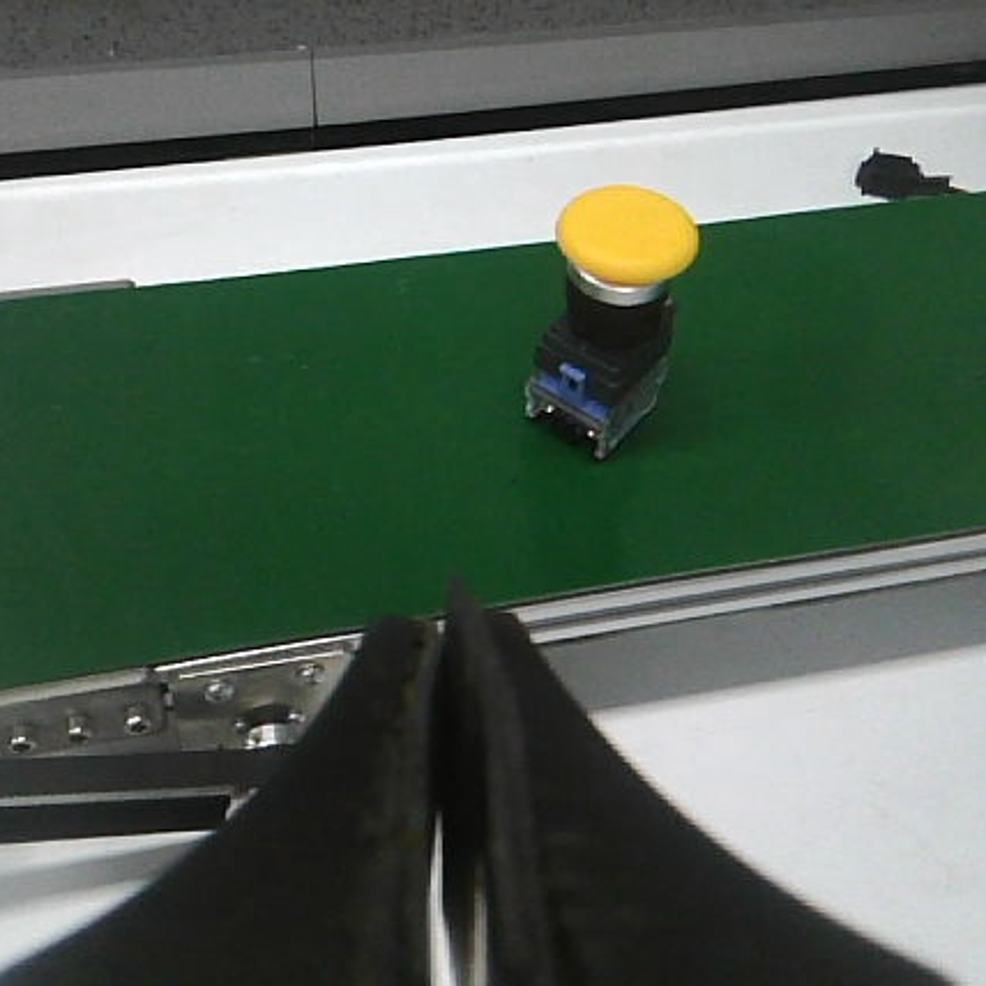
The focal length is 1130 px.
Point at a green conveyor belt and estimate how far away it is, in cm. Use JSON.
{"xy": [185, 468], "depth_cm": 33.8}
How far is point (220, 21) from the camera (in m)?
0.501
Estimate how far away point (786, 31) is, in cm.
57.1
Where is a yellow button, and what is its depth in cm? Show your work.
Pixel: (625, 236)
Opposite edges: (558, 234), (699, 234)
Apparent size = 699 − 558 = 141 px
Actual size ≈ 3.6 cm
Depth = focal length × actual size / apparent size = 1130 × 3.6 / 141 = 28.9 cm
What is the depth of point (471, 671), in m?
0.108
